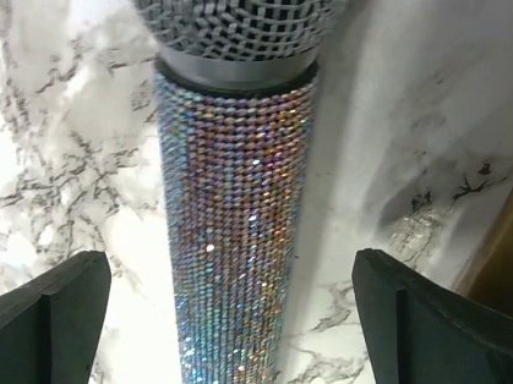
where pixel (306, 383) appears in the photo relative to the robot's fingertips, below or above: below
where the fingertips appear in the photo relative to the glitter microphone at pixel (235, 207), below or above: below
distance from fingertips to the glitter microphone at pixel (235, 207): 3.5 centimeters
